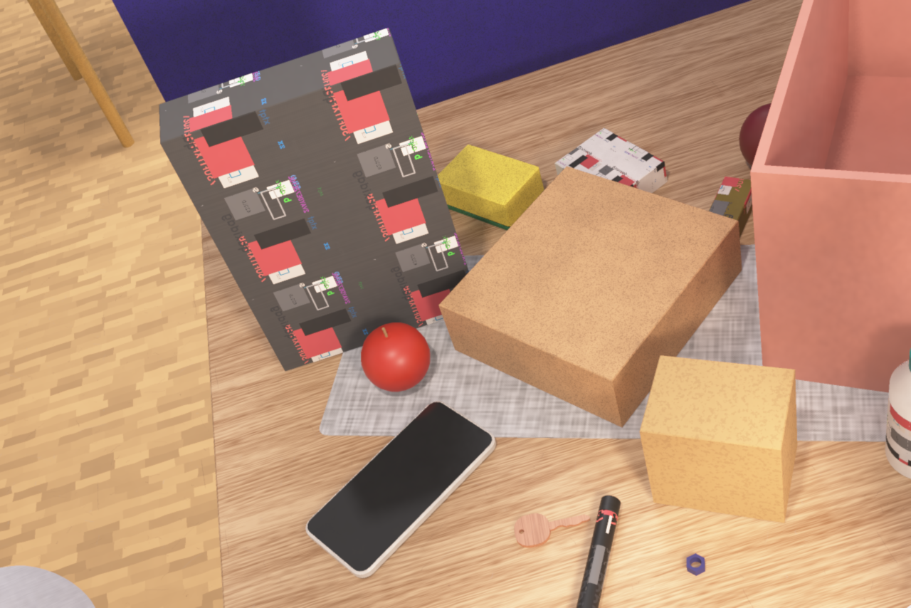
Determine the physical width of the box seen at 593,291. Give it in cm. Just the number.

18.9

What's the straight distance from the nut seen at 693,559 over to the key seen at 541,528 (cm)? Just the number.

11.7

